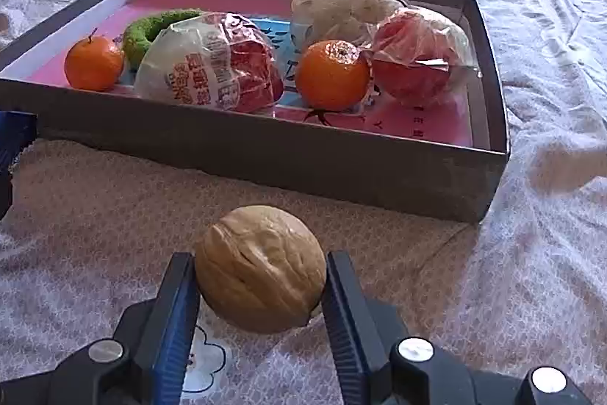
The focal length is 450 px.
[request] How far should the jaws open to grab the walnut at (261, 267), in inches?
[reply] The walnut at (261, 267) is approximately 1.2 inches in width.
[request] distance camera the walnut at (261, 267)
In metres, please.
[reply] The walnut at (261, 267) sits 0.100 metres from the camera.
